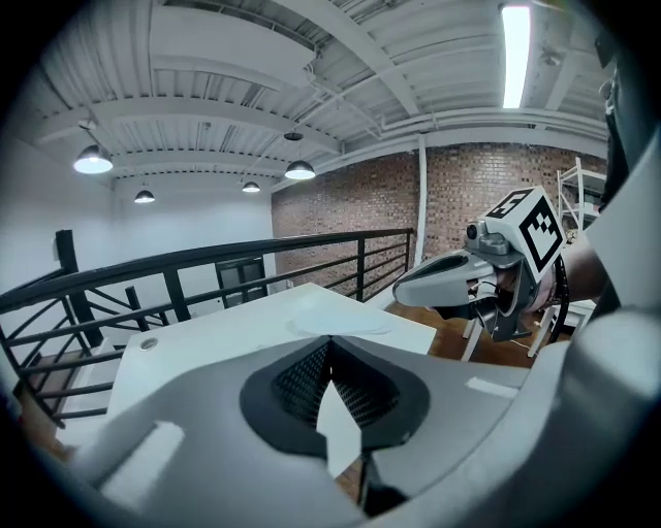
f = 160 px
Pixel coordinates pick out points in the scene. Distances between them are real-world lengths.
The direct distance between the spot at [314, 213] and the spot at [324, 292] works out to 406 cm.
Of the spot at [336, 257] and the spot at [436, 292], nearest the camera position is the spot at [436, 292].
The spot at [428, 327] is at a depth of 41 cm.
